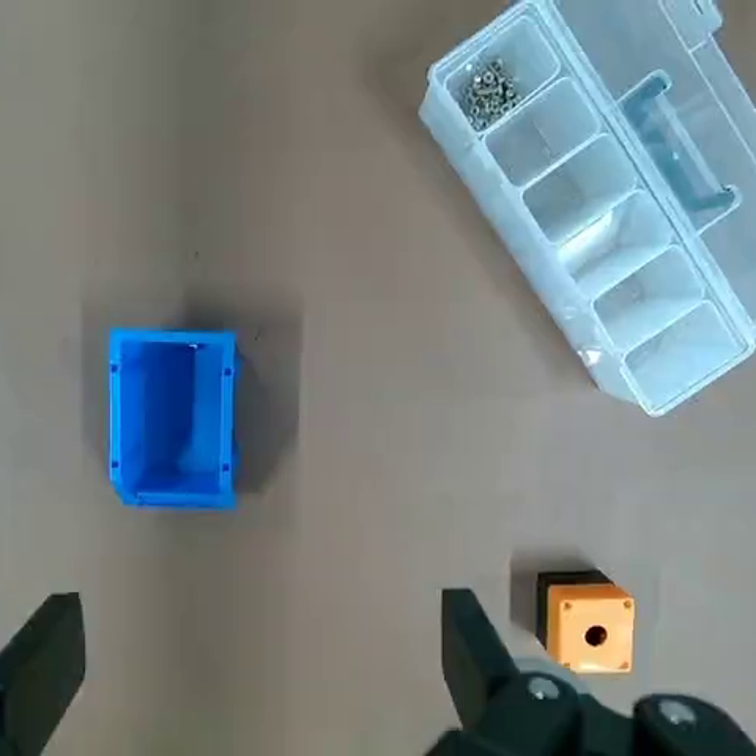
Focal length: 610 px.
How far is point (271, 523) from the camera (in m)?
0.648
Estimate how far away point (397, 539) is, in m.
0.647
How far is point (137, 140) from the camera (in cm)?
60.4
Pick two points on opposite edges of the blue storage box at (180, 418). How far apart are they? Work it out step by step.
Physical size ≈ 11.0 cm
Edge pixels: (111, 418), (232, 418)
Size in pixels = 232 − 111 = 121 px
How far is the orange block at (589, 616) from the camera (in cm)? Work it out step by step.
Physical size ≈ 8.6 cm
Edge pixels: (589, 585), (589, 673)
Size in pixels = 673 − 585 = 88 px
Depth = focal length × physical size ÷ size in pixels = 610 × 8.6 ÷ 88 = 59.6 cm
